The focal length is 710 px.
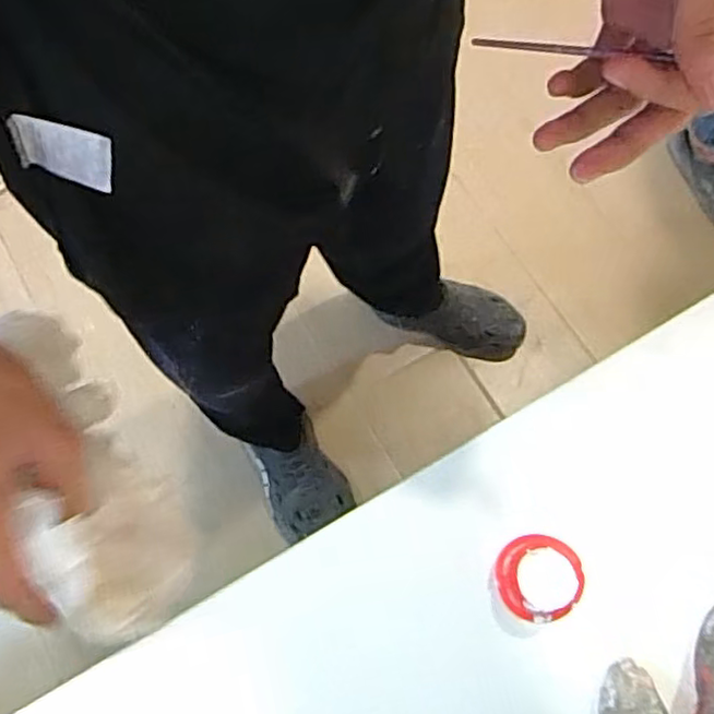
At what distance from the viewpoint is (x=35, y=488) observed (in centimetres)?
31.9

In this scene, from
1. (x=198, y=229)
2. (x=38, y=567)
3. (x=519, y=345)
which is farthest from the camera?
(x=519, y=345)

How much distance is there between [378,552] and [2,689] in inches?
36.31

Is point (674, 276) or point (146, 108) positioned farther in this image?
point (674, 276)

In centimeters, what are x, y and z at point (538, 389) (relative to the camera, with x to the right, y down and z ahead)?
(31.2, 5.5, 121.6)

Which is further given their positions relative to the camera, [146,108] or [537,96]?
[537,96]

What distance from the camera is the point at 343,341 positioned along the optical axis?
4.080ft

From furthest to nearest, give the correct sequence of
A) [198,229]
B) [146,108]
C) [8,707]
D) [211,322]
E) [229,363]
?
[8,707] → [229,363] → [211,322] → [198,229] → [146,108]

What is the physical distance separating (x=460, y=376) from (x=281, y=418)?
324 mm

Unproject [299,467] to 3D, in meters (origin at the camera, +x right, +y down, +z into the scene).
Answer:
(-0.089, 0.172, 1.099)

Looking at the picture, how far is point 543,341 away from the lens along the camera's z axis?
125.3 cm

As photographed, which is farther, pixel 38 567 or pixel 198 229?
pixel 198 229

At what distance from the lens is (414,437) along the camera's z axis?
120.2 cm

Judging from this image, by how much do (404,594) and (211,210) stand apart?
24.8cm

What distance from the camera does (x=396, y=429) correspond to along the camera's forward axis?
120.8 centimetres

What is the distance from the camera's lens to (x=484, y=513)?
0.374 m

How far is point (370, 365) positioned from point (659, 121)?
95.5 centimetres

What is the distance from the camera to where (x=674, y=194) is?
4.305ft

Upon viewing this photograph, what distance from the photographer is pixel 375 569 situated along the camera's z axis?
1.270 feet

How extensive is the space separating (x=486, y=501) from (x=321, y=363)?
868mm

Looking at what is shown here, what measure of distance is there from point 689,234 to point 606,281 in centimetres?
17.9

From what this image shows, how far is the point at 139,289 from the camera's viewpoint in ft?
1.533

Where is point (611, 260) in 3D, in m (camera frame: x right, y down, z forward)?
(0.465, -0.176, 1.291)
